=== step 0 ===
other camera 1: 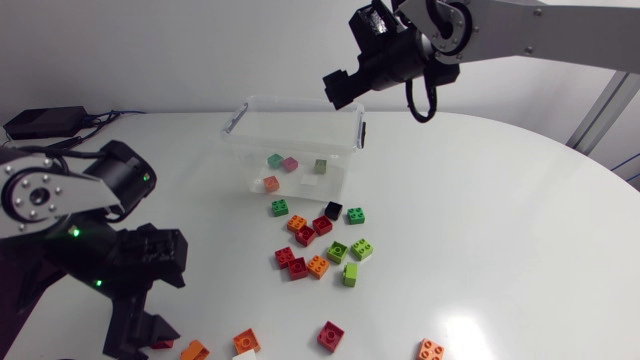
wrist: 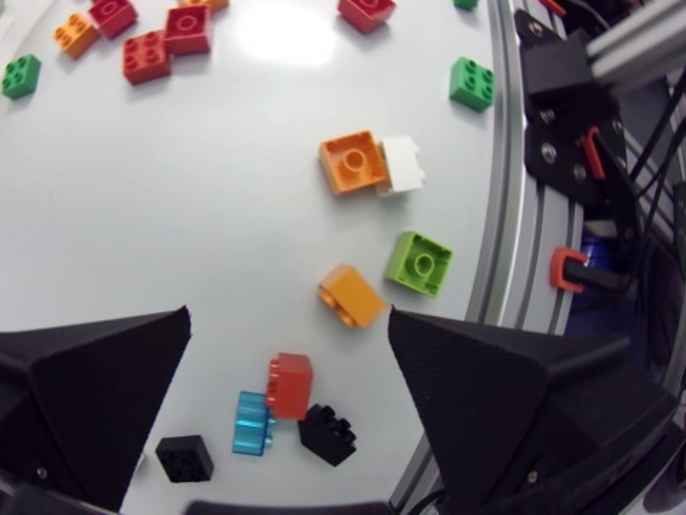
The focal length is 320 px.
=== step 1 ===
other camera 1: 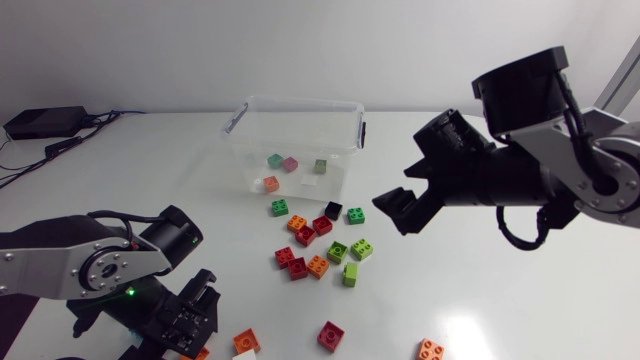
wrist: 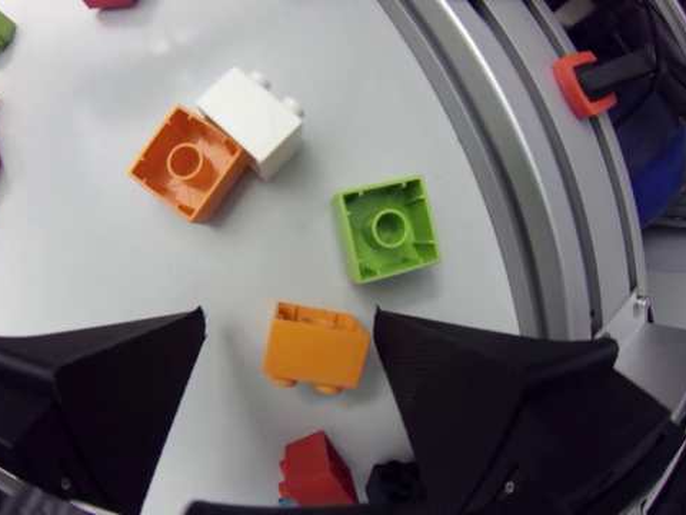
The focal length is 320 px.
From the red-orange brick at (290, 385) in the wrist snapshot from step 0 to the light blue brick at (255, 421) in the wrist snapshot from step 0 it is 0.033 metres.
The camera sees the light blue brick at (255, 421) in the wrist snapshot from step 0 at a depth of 0.170 metres.
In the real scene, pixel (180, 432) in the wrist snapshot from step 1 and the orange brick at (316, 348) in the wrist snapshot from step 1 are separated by 0.087 metres, point to point.
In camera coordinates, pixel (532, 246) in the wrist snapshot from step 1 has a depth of 0.117 metres.
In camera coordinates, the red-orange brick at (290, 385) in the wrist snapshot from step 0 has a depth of 0.170 metres.
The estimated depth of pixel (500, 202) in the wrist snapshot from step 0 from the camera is 0.214 metres.
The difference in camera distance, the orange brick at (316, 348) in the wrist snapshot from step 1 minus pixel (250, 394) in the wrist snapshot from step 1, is -0.028 metres.
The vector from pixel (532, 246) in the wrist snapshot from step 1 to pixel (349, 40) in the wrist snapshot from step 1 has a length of 0.121 metres.
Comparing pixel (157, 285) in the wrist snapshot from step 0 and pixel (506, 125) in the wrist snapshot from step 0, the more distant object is pixel (506, 125) in the wrist snapshot from step 0.
